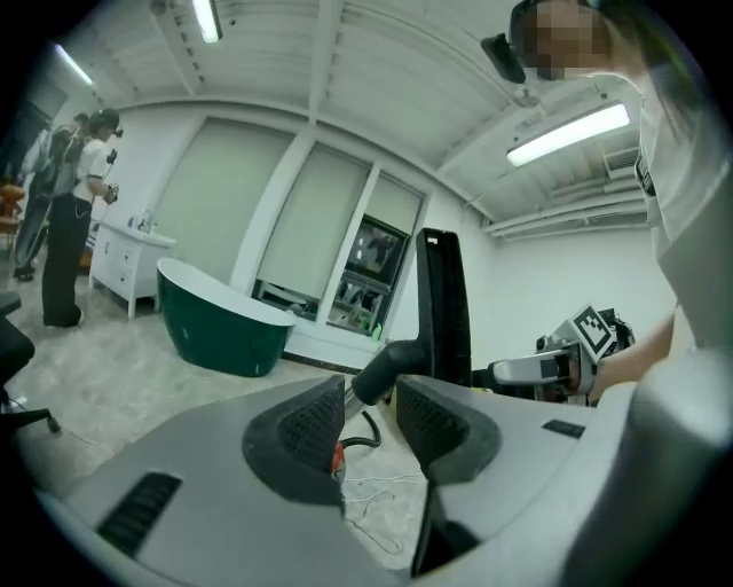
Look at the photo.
Q: Which is more close to camera, the nozzle at [443, 302] or the green bathtub at [223, 322]? Return JSON.
A: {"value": "nozzle"}
Q: farther from camera: the spot at [267, 336] than the spot at [472, 255]? Return JSON.
A: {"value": false}
Q: Quick sanity check: the spot at [352, 142] more than 300 cm out from the camera? Return JSON.
A: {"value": false}
Q: Where along the depth axis is the spot at [236, 289], counting from the camera? (in centimeters) Return JSON.
A: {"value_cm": 150}
Q: the depth at the spot at [430, 167]? (in centimeters) Return JSON.
A: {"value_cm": 185}
Q: I'd like the distance from the camera to the spot at [315, 169]. (in centimeters) Return JSON.
A: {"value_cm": 180}
